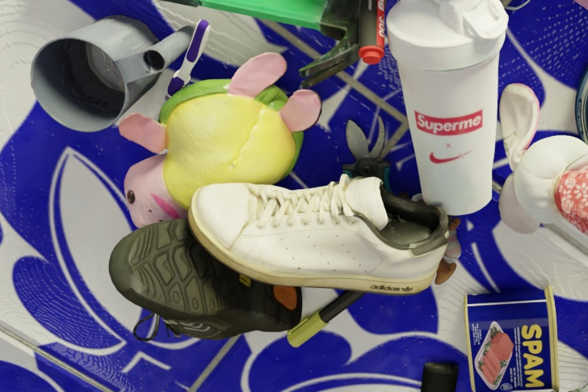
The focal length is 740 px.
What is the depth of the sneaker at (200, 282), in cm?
74.1
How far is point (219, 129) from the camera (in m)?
0.665
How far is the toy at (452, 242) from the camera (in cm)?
75.3
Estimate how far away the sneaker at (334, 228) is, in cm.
66.3
